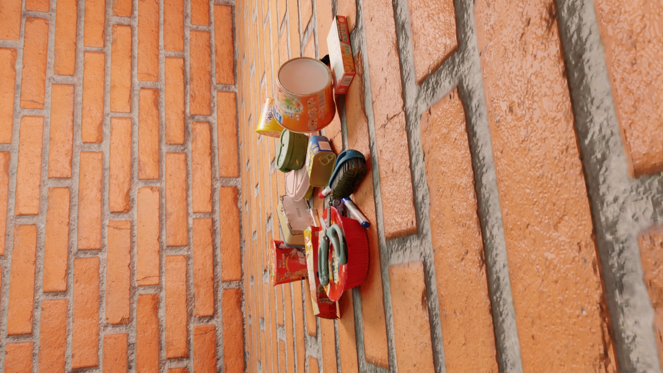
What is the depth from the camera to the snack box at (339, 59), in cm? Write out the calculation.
Edge pixels: (334, 16), (346, 91)
Actual size across the view ≈ 16.7 cm
Size in the image = √((346 − 334)² + (91 − 16)²) = 76 px
Focal length ≈ 480 px
Distance = focal length × actual size / size in the image = 480 × 16.7 / 76 = 105.5 cm
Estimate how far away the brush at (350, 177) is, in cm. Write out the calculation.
Edge pixels: (356, 150), (338, 199)
Actual size across the view ≈ 10.7 cm
Size in the image = √((356 − 338)² + (199 − 150)²) = 52 px
Distance = focal length × actual size / size in the image = 480 × 10.7 / 52 = 98.8 cm
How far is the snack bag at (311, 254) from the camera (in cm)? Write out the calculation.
Edge pixels: (313, 225), (326, 318)
Actual size across the view ≈ 21.8 cm
Size in the image = √((326 − 313)² + (318 − 225)²) = 94 px
Distance = focal length × actual size / size in the image = 480 × 21.8 / 94 = 111.3 cm
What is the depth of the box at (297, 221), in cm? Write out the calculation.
Edge pixels: (288, 195), (298, 247)
Actual size across the view ≈ 14.9 cm
Size in the image = √((298 − 288)² + (247 − 195)²) = 53 px
Distance = focal length × actual size / size in the image = 480 × 14.9 / 53 = 134.9 cm
